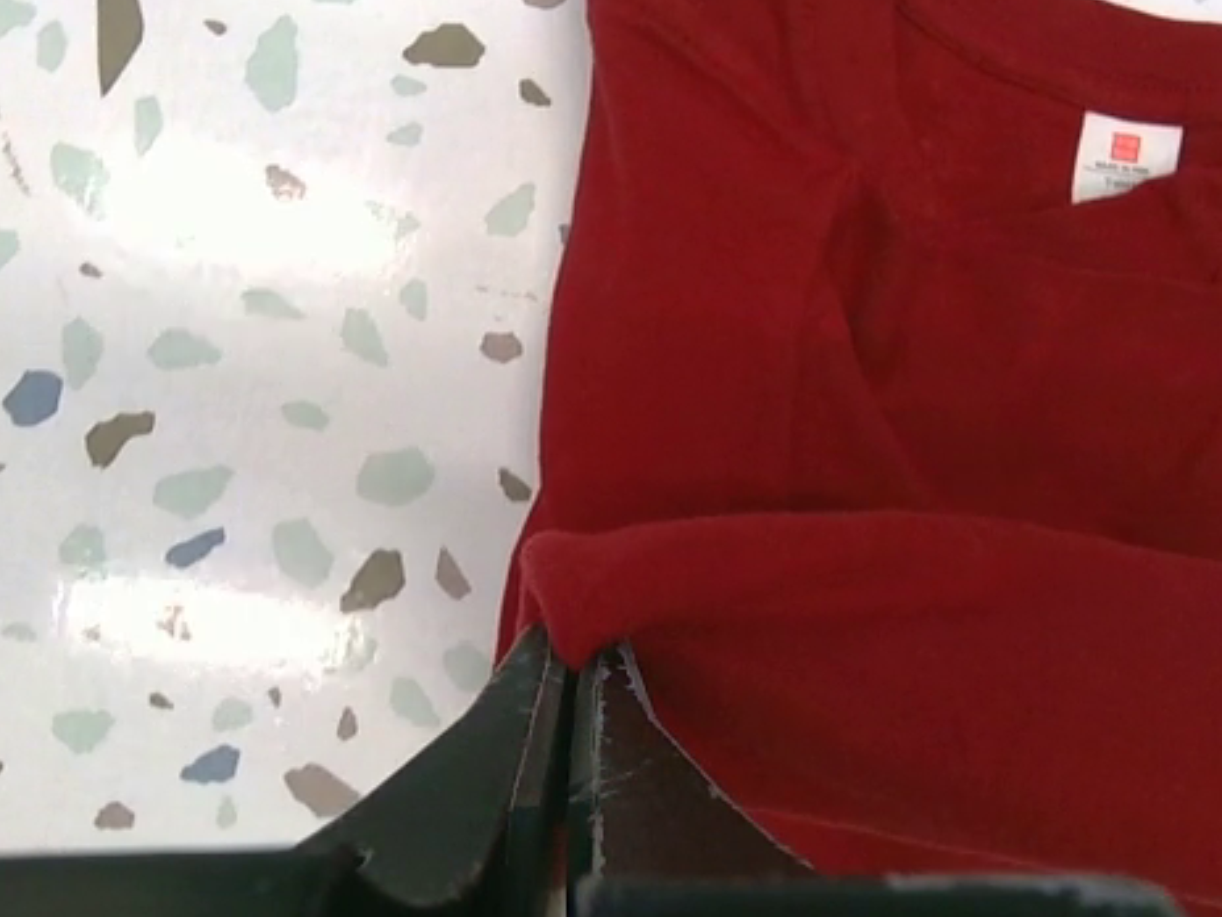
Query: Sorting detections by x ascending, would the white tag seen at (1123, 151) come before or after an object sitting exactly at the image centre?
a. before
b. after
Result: b
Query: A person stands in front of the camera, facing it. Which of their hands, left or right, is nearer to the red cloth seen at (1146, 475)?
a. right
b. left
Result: b
